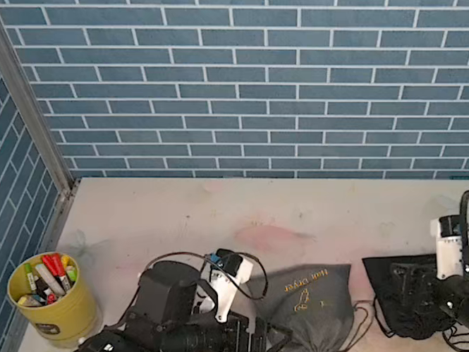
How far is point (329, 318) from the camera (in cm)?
90.1
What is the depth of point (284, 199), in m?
1.212
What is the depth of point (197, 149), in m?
1.206
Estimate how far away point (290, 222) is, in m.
1.168
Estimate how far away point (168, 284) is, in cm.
56.9
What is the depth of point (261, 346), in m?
0.657
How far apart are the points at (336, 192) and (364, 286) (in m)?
0.274
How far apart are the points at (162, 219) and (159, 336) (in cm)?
62.4
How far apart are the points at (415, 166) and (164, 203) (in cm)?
60.1
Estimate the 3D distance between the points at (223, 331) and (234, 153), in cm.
62.9
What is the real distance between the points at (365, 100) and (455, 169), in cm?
31.7
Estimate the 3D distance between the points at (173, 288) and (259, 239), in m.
0.560
